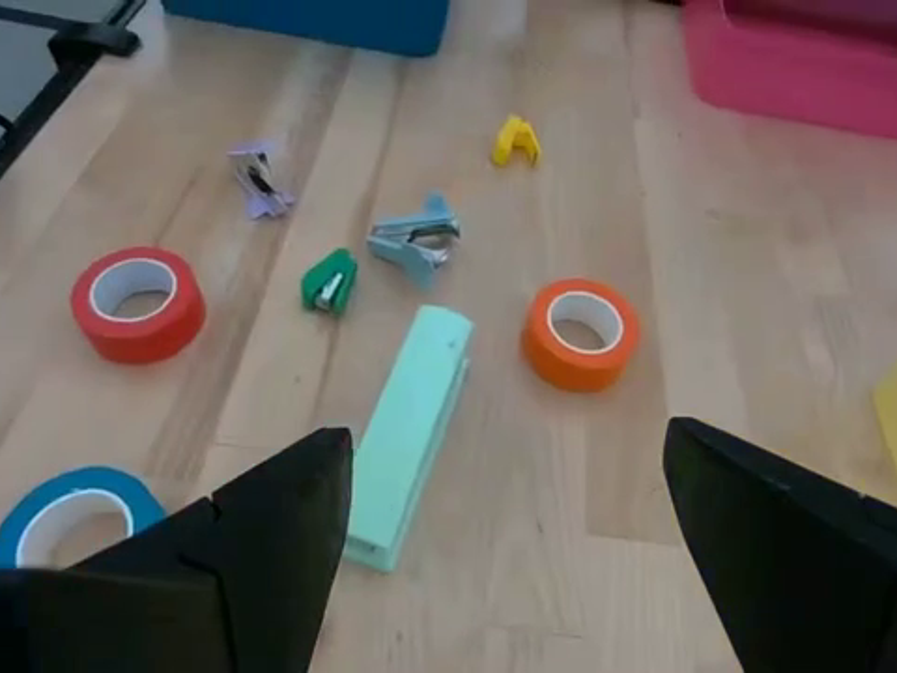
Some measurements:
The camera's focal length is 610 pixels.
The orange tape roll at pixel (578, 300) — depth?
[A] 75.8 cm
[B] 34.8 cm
[B]
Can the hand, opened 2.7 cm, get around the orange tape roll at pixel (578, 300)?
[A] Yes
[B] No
[B]
